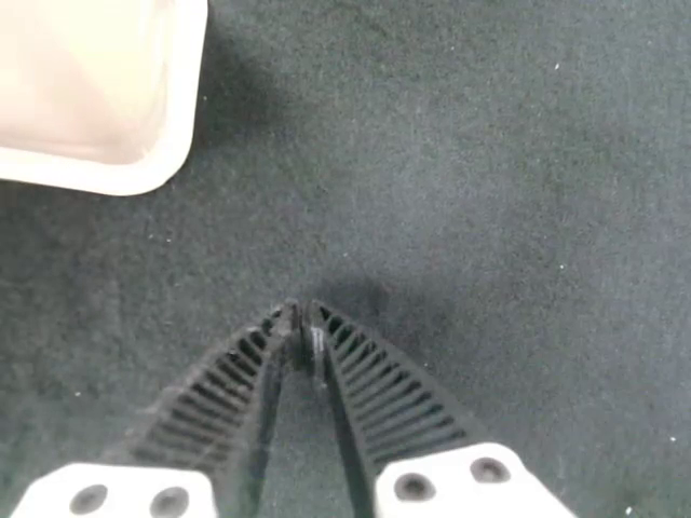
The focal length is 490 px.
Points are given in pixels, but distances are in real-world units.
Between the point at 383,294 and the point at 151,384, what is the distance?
70 millimetres

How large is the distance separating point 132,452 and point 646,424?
0.532 ft

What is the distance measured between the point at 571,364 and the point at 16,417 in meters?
0.163

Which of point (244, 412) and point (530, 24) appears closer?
point (244, 412)

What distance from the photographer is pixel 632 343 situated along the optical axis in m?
0.168

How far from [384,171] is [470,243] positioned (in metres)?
0.036

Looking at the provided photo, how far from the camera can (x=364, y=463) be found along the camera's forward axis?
0.083m

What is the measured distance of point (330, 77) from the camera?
0.497ft

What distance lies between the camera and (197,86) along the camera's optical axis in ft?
0.467

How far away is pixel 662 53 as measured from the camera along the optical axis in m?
0.181

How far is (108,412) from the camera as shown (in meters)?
0.130

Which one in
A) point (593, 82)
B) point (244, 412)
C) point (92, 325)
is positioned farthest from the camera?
point (593, 82)

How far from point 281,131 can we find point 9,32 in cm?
7.6

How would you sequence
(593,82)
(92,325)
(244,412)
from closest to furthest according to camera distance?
(244,412) → (92,325) → (593,82)

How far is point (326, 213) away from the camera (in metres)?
0.148

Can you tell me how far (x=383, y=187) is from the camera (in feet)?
0.500

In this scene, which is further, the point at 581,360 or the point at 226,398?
the point at 581,360

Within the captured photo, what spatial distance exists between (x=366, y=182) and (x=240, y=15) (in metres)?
0.063

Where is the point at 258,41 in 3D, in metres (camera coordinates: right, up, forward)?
(-0.030, 0.066, 0.148)

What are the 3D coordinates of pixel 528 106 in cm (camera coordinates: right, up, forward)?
(5.8, 5.2, 16.6)

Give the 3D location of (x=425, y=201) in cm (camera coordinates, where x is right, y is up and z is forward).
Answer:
(2.2, 1.9, 15.5)

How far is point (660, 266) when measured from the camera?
0.567 feet
